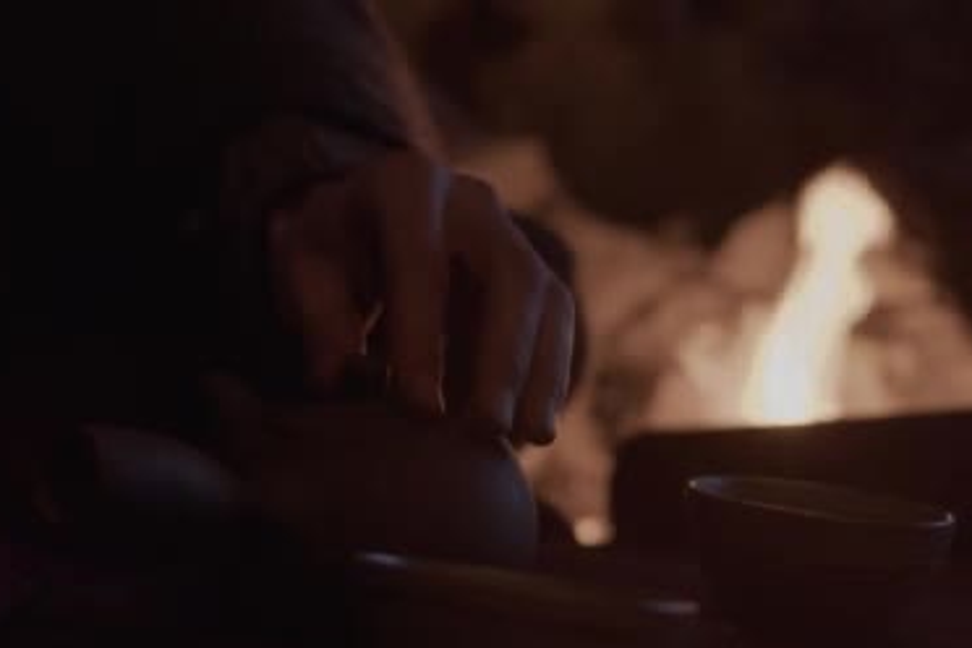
Query: Tell me how long the small tea bowl at (813, 557) is, end to end.
Options: 0.152 meters | 0.262 meters | 0.452 meters | 0.088 meters
Result: 0.088 meters
Query: Camera-to-clay teapot range?
Options: 1.180 meters | 0.808 meters | 0.554 meters
Result: 0.808 meters
Query: Please report the distance between the lens and the small tea bowl at (813, 557).
Options: 0.356 meters | 0.556 meters | 1.354 meters | 0.868 meters
Result: 0.868 meters
